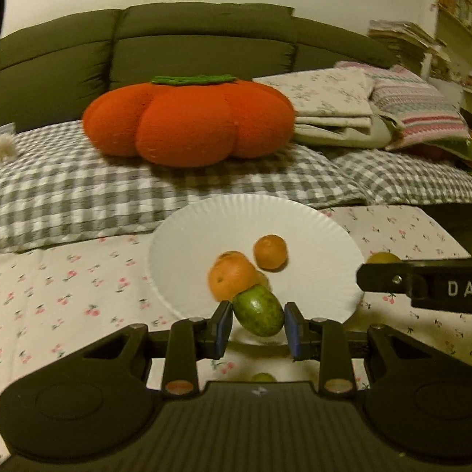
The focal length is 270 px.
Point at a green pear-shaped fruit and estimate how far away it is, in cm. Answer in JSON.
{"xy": [259, 312], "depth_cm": 14.6}
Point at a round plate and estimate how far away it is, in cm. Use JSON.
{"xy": [317, 279], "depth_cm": 26.6}
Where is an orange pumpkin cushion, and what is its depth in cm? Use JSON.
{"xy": [168, 125], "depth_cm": 28.6}
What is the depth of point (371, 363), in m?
0.083
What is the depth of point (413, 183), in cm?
47.9
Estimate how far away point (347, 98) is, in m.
0.528
